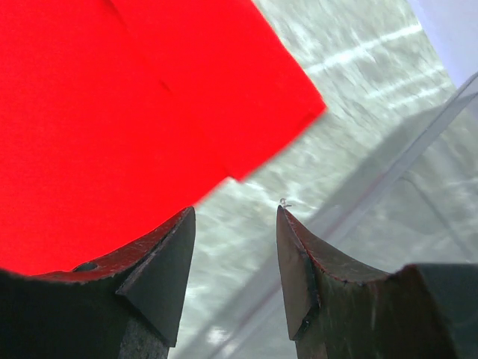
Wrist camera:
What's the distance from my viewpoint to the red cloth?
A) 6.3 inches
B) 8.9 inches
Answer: B) 8.9 inches
